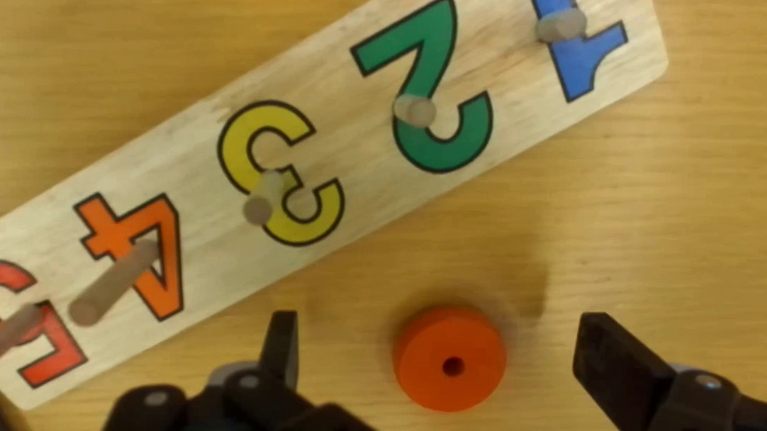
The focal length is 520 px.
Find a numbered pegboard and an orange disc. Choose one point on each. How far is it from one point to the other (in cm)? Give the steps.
Numbered pegboard: at (325, 152), depth: about 14.0 cm
Orange disc: at (449, 346), depth: about 16.6 cm
Offset in the image plane: about 6.9 cm
Depth offset = 16.6 - 14.0 = 2.6 cm
Distance = sqrt(offset in the image plane^2 + depth offset^2) = sqrt(6.9^2 + 2.6^2) = 7.4 cm
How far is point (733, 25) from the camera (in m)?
0.15
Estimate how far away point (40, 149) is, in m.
0.15
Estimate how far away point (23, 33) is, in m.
0.14
